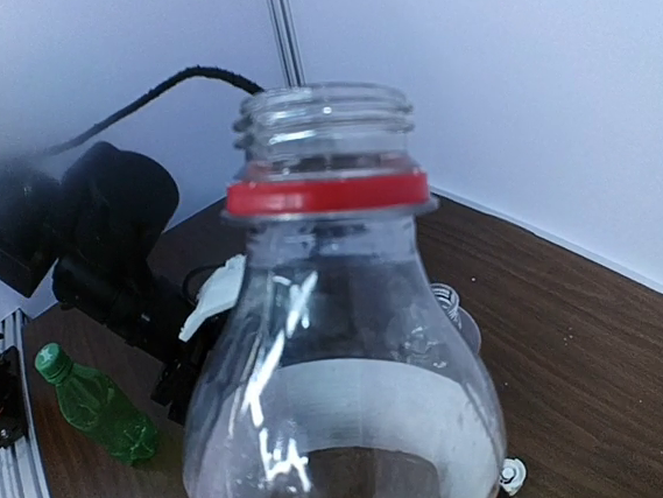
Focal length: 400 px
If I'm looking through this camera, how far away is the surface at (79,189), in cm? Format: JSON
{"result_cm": 20}
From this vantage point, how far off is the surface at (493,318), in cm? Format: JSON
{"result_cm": 42}
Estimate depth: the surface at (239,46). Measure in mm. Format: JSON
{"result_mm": 703}
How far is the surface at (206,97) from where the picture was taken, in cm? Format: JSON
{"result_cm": 70}
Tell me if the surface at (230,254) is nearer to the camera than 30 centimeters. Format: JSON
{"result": false}
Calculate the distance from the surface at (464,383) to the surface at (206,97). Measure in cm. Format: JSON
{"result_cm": 76}
